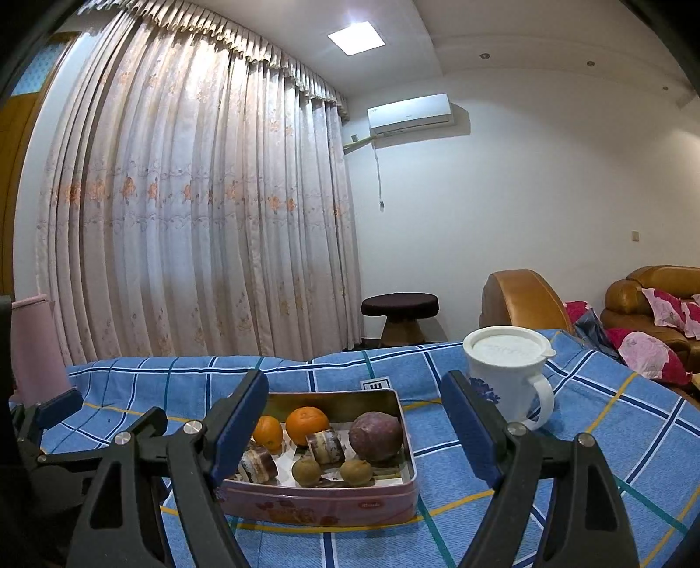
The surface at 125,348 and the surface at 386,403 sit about 1.125 metres from each other.
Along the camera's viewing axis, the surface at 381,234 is 2.483 metres out.
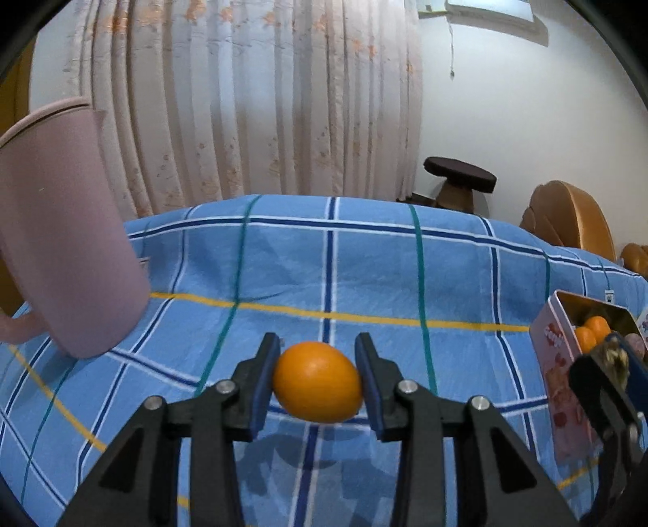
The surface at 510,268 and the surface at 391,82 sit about 1.845 metres from each other.
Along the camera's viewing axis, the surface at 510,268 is 0.180 metres out.
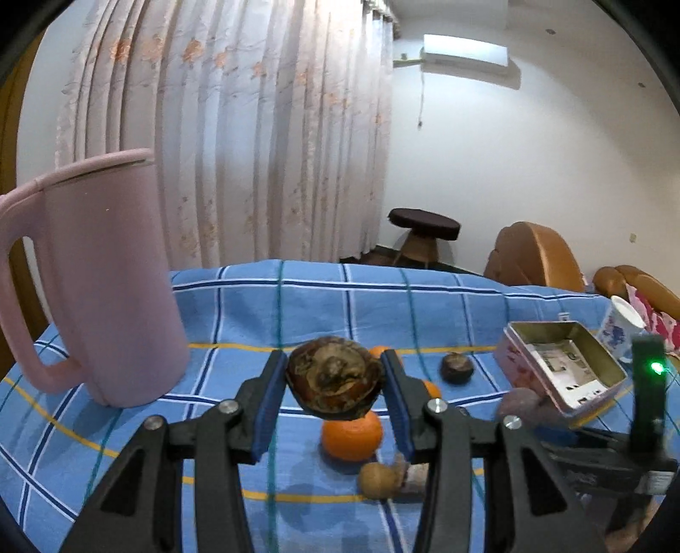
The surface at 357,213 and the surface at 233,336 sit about 1.901 metres from each other.
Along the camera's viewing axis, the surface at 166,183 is 0.690 metres out.
